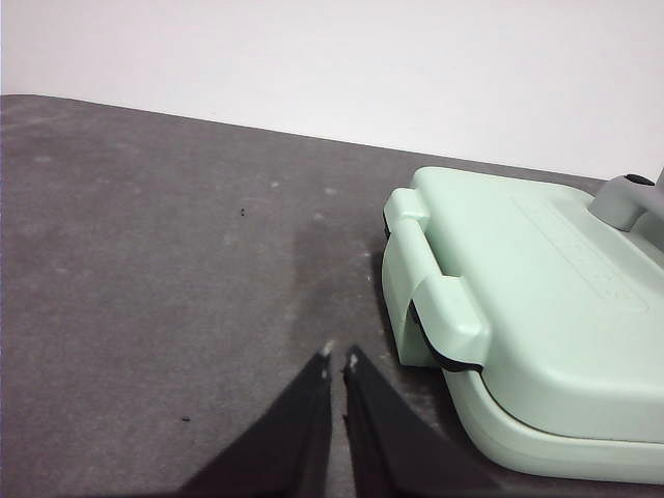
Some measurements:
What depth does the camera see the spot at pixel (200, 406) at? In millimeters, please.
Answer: 257 millimeters, roughly.
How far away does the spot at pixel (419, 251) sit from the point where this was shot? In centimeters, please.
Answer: Looks like 30.3 centimeters.
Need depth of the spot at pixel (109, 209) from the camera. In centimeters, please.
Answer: Looks like 41.9 centimeters.
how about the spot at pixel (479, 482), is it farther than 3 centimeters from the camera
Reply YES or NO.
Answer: YES
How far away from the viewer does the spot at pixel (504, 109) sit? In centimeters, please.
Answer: It's 71.7 centimeters away.
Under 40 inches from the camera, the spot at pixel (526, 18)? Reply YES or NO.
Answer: YES
